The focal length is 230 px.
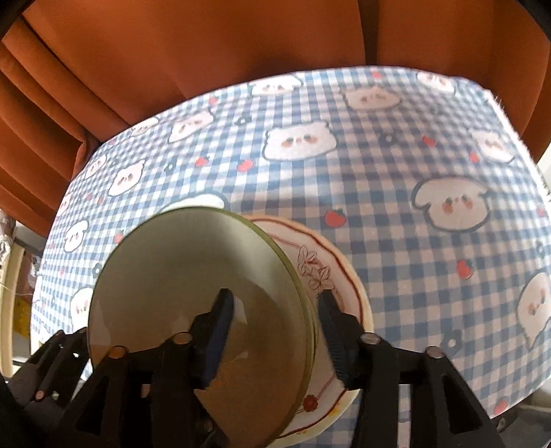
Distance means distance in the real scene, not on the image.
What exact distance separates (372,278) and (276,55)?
43.4 cm

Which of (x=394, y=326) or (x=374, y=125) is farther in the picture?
(x=374, y=125)

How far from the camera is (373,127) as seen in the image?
0.937 ft

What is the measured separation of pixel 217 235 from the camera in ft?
0.37

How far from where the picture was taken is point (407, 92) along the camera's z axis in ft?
1.03

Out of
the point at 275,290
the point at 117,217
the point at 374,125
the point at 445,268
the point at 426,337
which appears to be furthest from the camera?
the point at 117,217

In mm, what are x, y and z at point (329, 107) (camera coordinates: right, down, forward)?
(87, -189, 325)

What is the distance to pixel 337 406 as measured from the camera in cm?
10.9

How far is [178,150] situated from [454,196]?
0.43 m

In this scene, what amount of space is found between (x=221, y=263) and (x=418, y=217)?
0.21m

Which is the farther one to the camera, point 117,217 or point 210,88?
point 210,88

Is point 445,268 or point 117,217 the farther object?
point 117,217

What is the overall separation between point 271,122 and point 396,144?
19.3cm

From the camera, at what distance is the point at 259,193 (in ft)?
0.89

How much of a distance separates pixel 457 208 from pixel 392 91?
0.25m

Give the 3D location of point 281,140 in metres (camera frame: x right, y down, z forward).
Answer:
(0.009, -0.119, 0.308)

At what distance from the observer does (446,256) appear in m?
0.18

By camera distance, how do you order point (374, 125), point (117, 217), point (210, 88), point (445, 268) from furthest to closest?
point (210, 88) > point (117, 217) > point (374, 125) > point (445, 268)

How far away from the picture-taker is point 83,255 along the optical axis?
0.31 meters

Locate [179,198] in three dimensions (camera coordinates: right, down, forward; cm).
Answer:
(-13.8, -3.8, 30.3)

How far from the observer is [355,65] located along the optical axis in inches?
14.03

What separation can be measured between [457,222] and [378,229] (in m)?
0.10

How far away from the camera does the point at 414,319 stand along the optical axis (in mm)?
167
